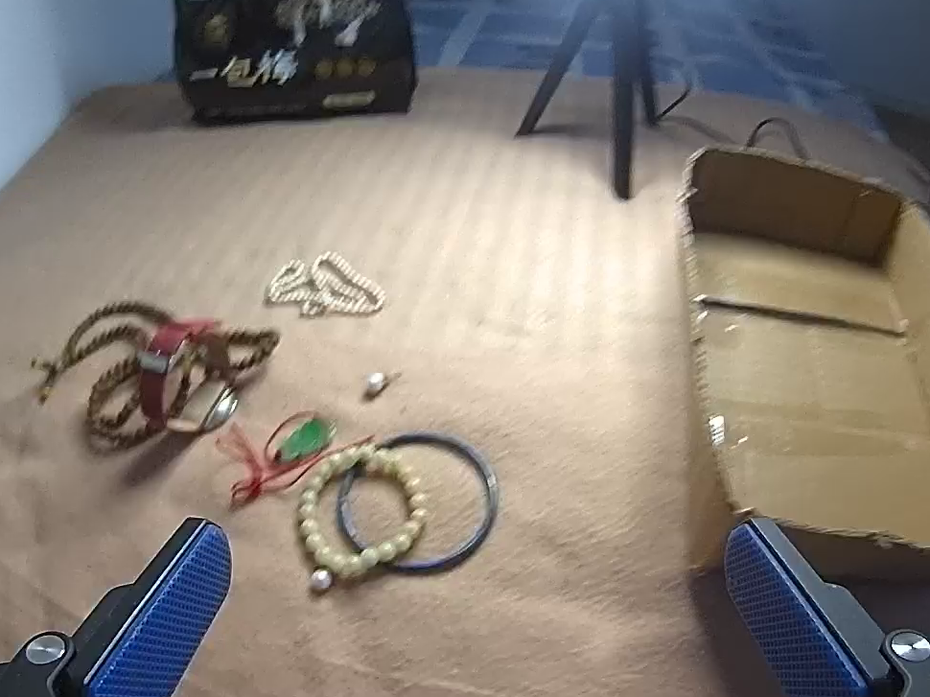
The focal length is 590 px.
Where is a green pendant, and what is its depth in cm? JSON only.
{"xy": [311, 438], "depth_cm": 28.1}
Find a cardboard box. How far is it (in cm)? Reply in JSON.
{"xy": [860, 411], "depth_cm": 27.4}
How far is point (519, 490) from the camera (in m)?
0.262
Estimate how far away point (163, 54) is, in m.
0.735
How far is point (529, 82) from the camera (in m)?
0.561
